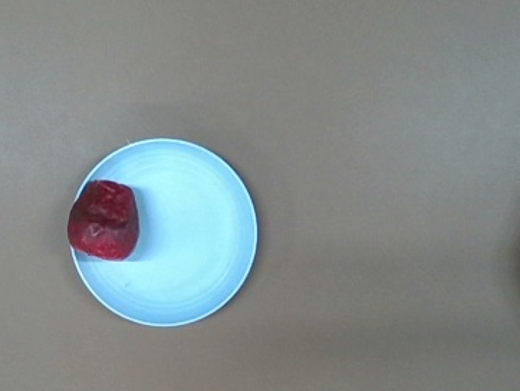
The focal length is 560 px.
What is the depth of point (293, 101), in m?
0.585
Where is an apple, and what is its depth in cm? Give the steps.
Pixel: (102, 220)
Edge pixels: (99, 259), (110, 182)
Span in pixels = sqrt((110 - 99)**2 + (259 - 182)**2) = 78 px
Actual span ~ 7.7 cm
Distance from the camera = focal length * actual span / span in pixels = 560 * 7.7 / 78 = 55.3 cm
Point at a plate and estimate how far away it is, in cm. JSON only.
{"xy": [190, 237], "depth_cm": 60.3}
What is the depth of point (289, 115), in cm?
58.7
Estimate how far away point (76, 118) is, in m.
0.593
